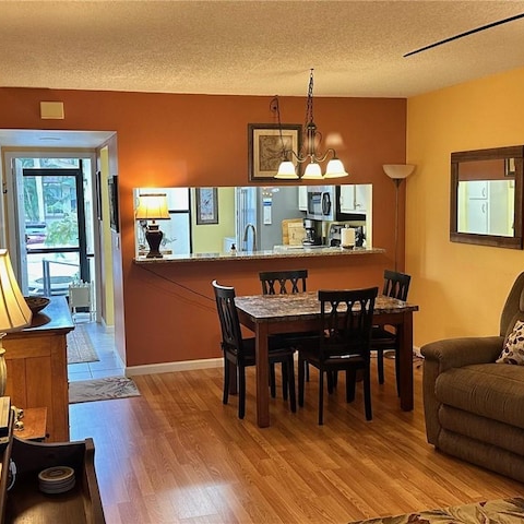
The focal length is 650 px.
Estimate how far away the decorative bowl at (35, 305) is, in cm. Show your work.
Edges: (24, 299), (49, 299)
Actual size ≈ 14.5 cm
Size in pixels = 49 − 24 = 25 px
Depth = focal length × actual size ÷ size in pixels = 650 × 14.5 ÷ 25 = 377.0 cm
